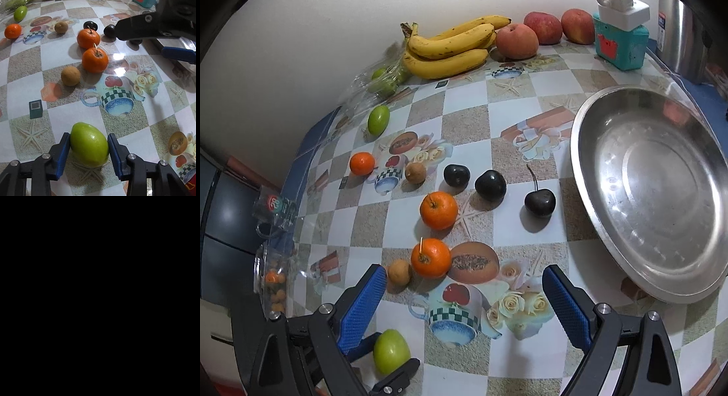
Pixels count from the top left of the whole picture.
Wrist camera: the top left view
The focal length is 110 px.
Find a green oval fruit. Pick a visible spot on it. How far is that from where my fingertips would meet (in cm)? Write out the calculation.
Where the fingertips would meet: at (87, 135), depth ≈ 13.1 cm
Green oval fruit: at (88, 147), depth ≈ 9.6 cm
Ahead = object depth - fingertip depth = 9.6 - 13.1 = -3.5 cm
Right of the fingertips ≈ 0.1 cm
Down from the fingertips ≈ 0.3 cm
Total distance = √(ahead² + right² + down²) = √((-3.5)² + 0.1² + 0.3²) = 3.5 cm
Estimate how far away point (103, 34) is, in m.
0.180
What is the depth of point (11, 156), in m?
0.120
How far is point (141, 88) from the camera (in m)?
0.158
